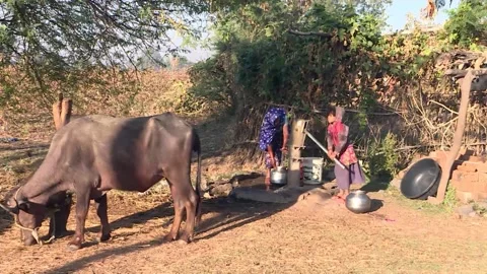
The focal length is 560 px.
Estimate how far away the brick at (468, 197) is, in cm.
896.1
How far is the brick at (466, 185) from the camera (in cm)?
905.9
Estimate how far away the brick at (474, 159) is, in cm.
963.3
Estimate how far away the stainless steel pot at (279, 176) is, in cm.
988.3
